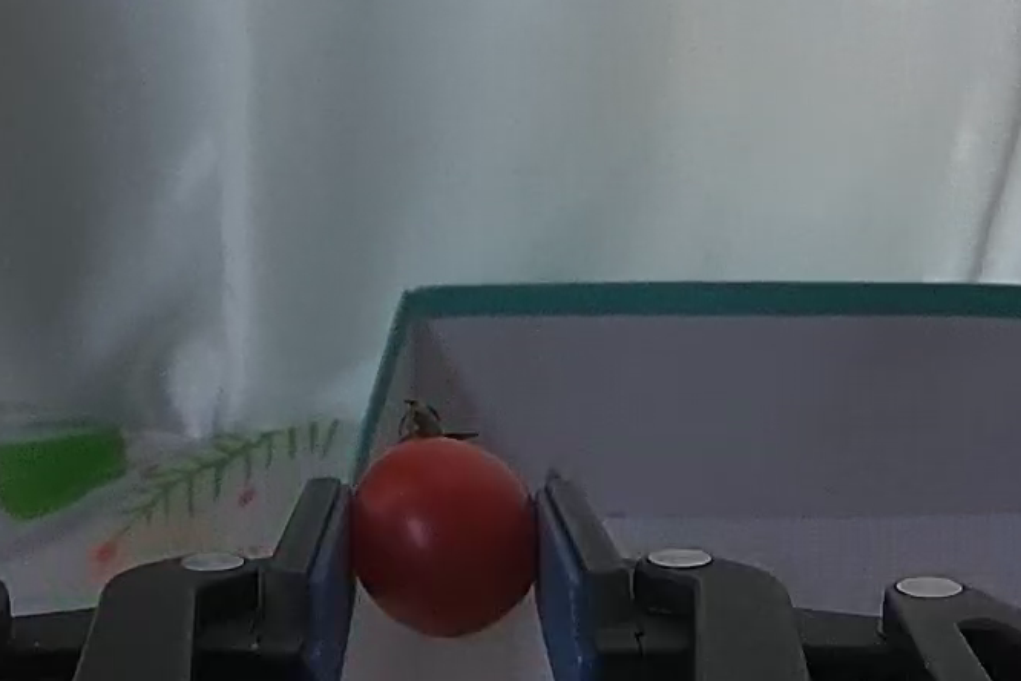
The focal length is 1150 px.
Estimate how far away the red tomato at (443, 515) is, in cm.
14.4
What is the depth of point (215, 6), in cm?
34.2
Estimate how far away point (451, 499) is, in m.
0.13
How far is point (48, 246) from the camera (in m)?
0.40
